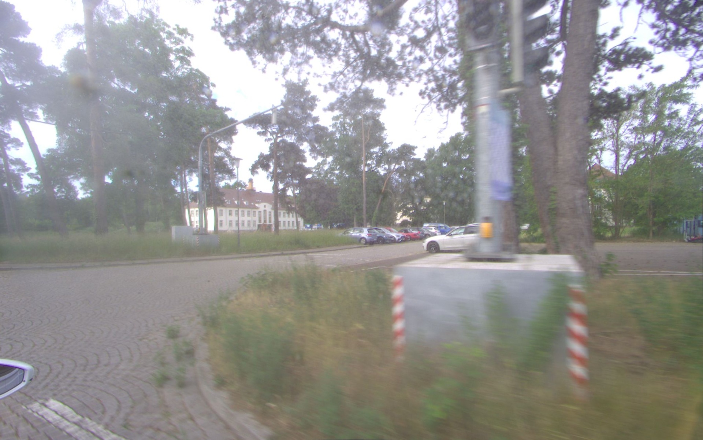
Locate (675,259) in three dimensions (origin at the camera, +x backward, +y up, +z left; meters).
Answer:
(-11.94, -1.04, -10.74)

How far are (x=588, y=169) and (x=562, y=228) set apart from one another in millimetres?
1195

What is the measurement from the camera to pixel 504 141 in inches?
130

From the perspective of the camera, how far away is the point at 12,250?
17317 millimetres

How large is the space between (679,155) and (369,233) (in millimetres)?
20424

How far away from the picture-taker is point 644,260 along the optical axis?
11.8 metres

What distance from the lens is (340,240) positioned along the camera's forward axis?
28.6m

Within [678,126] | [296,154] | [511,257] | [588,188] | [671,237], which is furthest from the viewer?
[296,154]

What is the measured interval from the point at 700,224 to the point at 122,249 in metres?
34.5

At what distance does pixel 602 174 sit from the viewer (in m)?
26.6

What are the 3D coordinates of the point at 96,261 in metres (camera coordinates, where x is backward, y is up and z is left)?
(-17.12, -1.59, 12.16)

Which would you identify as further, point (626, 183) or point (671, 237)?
point (626, 183)

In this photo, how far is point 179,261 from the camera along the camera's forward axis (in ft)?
56.7

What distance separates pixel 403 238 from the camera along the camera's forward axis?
35.3m

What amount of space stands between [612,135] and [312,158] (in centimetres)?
2521

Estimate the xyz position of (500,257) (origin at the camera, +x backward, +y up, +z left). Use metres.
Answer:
(-3.17, -0.26, -1.31)

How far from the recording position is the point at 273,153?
3662cm

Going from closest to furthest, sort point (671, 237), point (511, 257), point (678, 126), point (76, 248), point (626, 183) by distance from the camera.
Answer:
point (511, 257), point (76, 248), point (678, 126), point (671, 237), point (626, 183)

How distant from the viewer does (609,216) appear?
81.0 ft

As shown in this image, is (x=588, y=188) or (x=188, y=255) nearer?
(x=588, y=188)

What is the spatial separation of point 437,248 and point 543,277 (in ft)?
58.4

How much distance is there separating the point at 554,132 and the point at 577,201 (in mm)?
1362

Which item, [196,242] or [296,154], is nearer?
[196,242]
